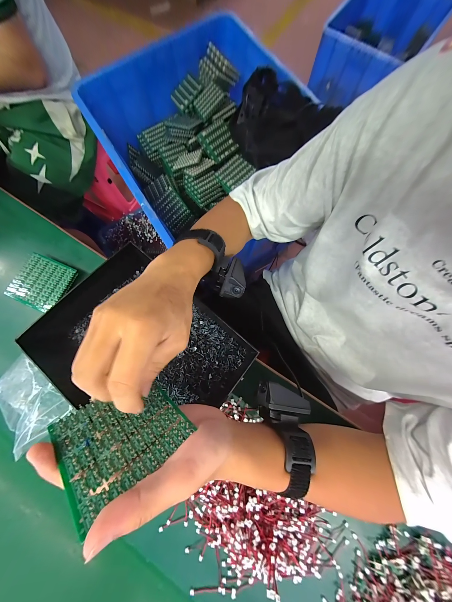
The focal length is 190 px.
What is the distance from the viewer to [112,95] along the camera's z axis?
21.50 inches

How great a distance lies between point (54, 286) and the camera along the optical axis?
0.328 m

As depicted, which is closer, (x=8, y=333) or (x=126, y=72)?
(x=8, y=333)

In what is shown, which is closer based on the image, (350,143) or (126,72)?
(350,143)

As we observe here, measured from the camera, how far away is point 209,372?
0.277m

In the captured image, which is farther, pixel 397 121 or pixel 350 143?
pixel 350 143

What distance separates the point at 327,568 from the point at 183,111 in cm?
106.0

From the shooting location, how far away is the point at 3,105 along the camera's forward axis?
23.45 inches

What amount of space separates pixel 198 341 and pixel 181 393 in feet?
0.237

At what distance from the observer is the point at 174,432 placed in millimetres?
158

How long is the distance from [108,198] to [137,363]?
1072mm

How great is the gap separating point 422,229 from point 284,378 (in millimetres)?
247

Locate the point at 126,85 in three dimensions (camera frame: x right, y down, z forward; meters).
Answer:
(-0.283, -0.612, 0.551)

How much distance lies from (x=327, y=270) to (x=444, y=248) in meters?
0.143

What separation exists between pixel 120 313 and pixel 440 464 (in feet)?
1.035

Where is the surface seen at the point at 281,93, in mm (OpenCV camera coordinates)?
(132, -492, 460)

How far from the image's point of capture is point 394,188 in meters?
0.182

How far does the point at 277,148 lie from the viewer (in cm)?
47.9

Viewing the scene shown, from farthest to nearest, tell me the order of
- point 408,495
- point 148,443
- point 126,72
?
1. point 126,72
2. point 408,495
3. point 148,443

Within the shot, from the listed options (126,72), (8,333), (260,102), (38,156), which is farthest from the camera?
(38,156)

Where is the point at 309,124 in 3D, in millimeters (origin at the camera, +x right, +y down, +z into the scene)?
(191, -405, 444)

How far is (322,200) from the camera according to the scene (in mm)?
232

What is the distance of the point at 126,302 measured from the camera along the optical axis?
14.3 centimetres
